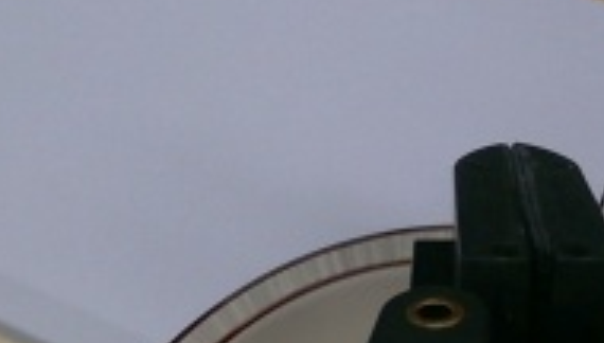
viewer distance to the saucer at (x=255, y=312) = 132 millimetres
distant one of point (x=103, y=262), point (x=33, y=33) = Point (x=33, y=33)
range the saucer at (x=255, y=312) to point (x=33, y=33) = 203 millimetres
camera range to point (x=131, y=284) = 223 millimetres
